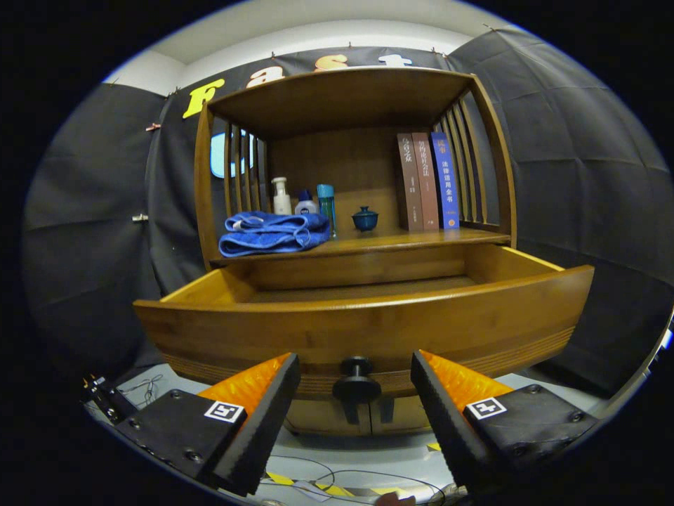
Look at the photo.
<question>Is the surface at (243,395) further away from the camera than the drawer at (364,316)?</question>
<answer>No.</answer>
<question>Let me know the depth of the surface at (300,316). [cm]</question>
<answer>About 15.7 centimeters.</answer>
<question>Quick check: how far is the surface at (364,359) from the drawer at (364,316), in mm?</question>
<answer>About 43 millimeters.</answer>
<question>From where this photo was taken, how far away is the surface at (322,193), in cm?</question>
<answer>About 51.8 centimeters.</answer>
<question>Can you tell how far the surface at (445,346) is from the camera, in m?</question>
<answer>About 0.153 meters.</answer>
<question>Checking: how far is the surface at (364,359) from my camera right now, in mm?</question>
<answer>About 158 millimeters.</answer>
